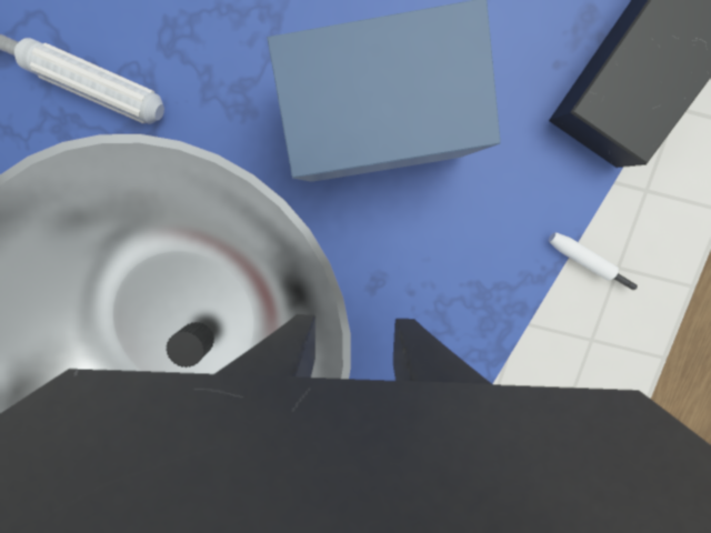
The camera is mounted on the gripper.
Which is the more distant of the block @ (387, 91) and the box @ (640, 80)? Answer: the box
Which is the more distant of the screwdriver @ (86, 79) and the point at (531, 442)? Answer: the screwdriver @ (86, 79)
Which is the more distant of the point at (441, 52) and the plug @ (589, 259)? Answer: the plug @ (589, 259)
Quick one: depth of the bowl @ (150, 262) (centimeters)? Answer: 20.1 centimeters
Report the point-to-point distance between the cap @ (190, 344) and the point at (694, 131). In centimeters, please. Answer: 25.1 centimeters
